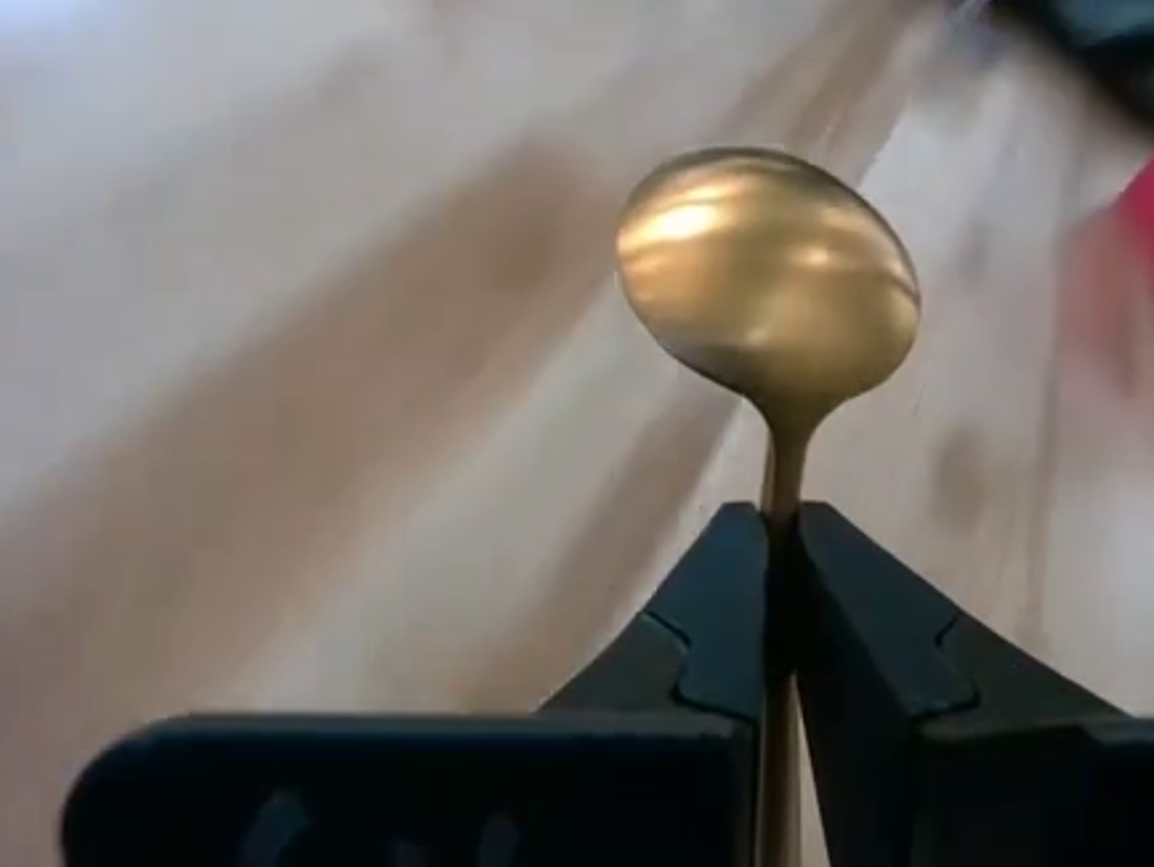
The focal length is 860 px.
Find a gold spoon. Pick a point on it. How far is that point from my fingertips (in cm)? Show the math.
Where the fingertips would meet: at (785, 547), depth ~ 11.0 cm
Gold spoon: at (767, 269), depth ~ 9.3 cm
Ahead = object depth - fingertip depth = 9.3 - 11.0 = -1.7 cm
Right of the fingertips ~ -0.3 cm
Down from the fingertips ~ -3.3 cm
Total distance = sqrt(ahead**2 + right**2 + down**2) = sqrt((-1.7)**2 + (-0.3)**2 + (-3.3)**2) = 3.7 cm
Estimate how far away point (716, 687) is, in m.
0.062
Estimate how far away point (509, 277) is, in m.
0.196
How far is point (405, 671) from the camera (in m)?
0.136
